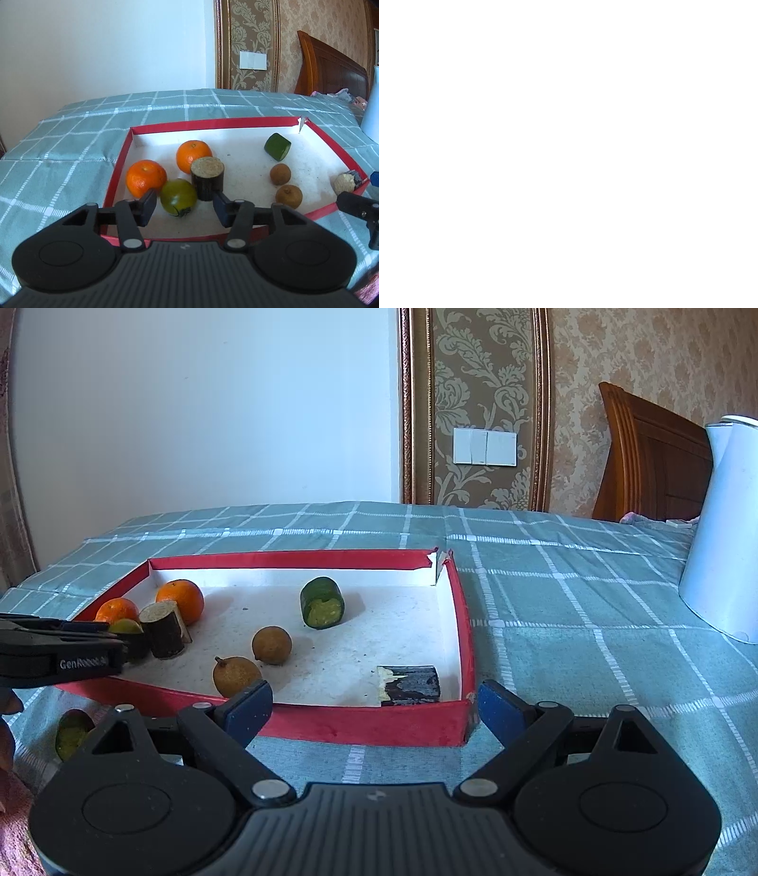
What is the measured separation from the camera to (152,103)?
0.471m

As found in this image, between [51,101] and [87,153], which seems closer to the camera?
[87,153]

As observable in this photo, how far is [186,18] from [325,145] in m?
0.764

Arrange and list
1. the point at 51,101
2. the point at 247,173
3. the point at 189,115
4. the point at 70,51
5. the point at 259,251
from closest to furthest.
the point at 259,251, the point at 247,173, the point at 189,115, the point at 70,51, the point at 51,101

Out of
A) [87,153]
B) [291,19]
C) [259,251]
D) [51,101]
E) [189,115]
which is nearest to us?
[259,251]

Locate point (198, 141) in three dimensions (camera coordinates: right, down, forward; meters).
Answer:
(0.017, -0.010, 0.212)

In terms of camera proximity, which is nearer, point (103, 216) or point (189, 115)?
point (103, 216)

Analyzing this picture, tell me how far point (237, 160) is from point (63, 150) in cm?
30.7

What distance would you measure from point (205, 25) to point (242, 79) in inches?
12.77

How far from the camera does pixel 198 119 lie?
1.213ft

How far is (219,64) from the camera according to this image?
28.22 inches

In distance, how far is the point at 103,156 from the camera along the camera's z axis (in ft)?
0.844

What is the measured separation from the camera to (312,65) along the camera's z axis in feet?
2.587

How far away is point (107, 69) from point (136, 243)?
2.622 ft

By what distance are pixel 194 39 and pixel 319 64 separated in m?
0.870

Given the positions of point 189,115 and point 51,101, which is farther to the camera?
point 51,101

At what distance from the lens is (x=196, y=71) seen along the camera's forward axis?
0.799 m

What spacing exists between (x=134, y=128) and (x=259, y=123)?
207 millimetres

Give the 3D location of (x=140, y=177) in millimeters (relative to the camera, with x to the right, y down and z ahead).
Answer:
(-45, 27, 170)

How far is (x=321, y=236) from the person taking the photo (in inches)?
2.04

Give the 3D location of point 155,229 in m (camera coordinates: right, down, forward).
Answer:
(-0.028, 0.075, 0.153)

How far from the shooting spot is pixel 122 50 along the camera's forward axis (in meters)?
0.655

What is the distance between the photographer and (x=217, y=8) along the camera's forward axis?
1.880ft
